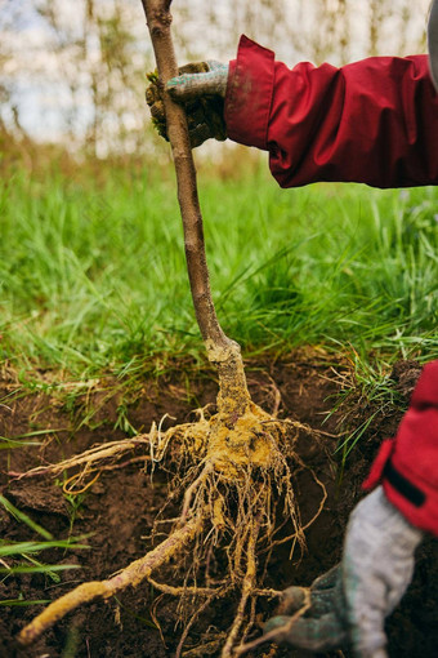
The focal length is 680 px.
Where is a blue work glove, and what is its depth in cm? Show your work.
Location: (193, 99)
Edges: (146, 96), (223, 102)
Size in pixels = sqrt((223 - 146)^2 + (102 - 96)^2) = 77 px
Physical size: about 9.1 cm
Depth = focal length * physical size / size in pixels = 680 * 9.1 / 77 = 80.4 cm
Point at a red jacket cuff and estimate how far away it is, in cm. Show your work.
Location: (250, 94)
Edges: (246, 145), (253, 41)
Size in pixels = sqrt((253 - 246)^2 + (145 - 41)^2) = 104 px
Physical size: about 11.7 cm
Depth = focal length * physical size / size in pixels = 680 * 11.7 / 104 = 76.5 cm
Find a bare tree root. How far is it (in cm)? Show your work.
Location: (110, 583)
Edges: (18, 638), (201, 524)
Size in pixels = sqrt((201 - 18)^2 + (638 - 524)^2) = 216 px
Physical size: about 23.5 cm
Depth = focal length * physical size / size in pixels = 680 * 23.5 / 216 = 74.0 cm
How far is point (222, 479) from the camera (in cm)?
86.2
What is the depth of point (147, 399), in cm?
101.8
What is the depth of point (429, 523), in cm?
62.6
